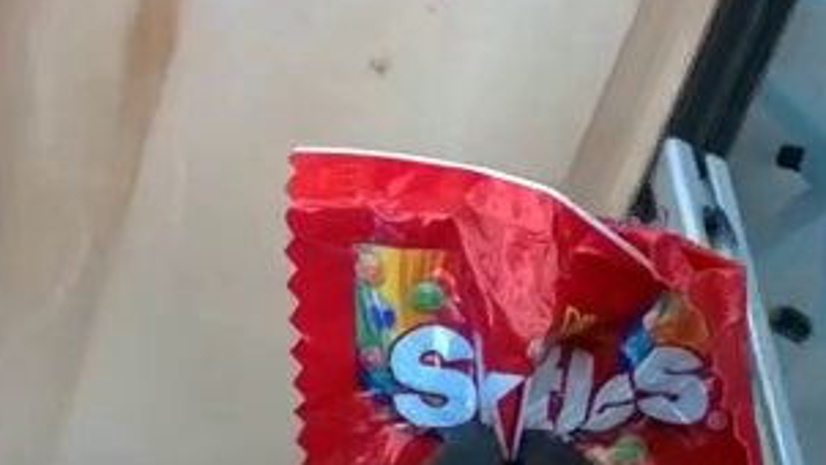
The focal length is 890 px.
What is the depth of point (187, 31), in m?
0.129
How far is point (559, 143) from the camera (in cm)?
16.8
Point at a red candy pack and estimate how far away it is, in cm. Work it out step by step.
Pixel: (518, 315)
Edge pixels: (299, 362), (747, 371)
Size in the image = sqrt((747 - 299)^2 + (371 - 362)^2) = 448 px
Physical size ≈ 5.4 cm
Distance from the camera = focal length * physical size / size in the image = 890 * 5.4 / 448 = 10.7 cm
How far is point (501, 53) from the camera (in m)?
0.155
